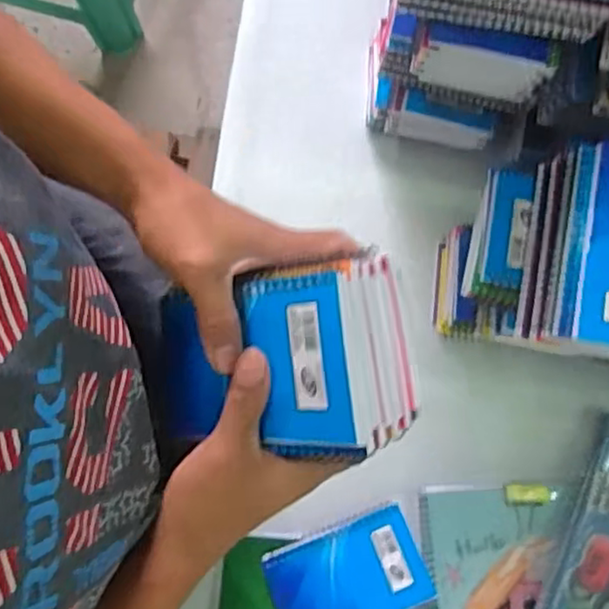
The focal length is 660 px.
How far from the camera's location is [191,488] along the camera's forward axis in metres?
0.333

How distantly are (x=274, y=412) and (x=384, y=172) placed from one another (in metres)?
0.389

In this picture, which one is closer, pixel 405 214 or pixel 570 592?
pixel 570 592

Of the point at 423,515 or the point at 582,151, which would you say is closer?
the point at 582,151

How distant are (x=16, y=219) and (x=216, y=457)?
15.2 centimetres

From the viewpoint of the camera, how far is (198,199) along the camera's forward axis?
0.339 meters

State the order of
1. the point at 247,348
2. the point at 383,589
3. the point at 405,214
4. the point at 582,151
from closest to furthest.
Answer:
1. the point at 247,348
2. the point at 582,151
3. the point at 383,589
4. the point at 405,214

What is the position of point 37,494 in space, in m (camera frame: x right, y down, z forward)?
(-0.099, 0.069, 0.249)

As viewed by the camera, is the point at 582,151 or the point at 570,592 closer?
the point at 582,151

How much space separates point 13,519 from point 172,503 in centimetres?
10.7

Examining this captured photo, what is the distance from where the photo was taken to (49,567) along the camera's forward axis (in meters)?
0.254

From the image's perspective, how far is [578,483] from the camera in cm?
59.8

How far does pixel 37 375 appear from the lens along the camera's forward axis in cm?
24.3

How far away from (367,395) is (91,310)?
0.134m

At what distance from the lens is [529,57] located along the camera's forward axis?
0.435m

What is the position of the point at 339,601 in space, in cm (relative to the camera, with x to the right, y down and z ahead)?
(2.9, 25.1, 58.2)

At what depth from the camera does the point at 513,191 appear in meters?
0.487

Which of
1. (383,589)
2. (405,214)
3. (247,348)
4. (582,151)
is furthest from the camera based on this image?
(405,214)

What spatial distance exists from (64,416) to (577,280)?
323mm

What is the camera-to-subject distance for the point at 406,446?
0.616 meters

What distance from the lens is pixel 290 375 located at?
333 mm

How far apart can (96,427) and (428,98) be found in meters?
0.400

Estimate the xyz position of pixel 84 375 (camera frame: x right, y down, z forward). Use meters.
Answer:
(-0.094, 0.029, 0.281)
